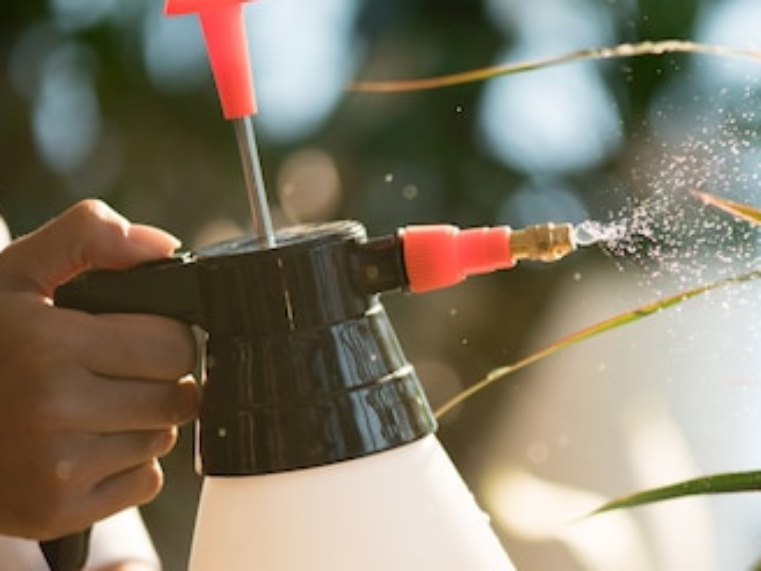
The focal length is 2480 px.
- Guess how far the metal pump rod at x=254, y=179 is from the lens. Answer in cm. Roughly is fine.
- 76 cm
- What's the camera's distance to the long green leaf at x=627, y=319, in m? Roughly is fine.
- 0.76 m
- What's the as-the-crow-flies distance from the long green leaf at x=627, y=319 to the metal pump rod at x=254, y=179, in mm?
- 122 mm
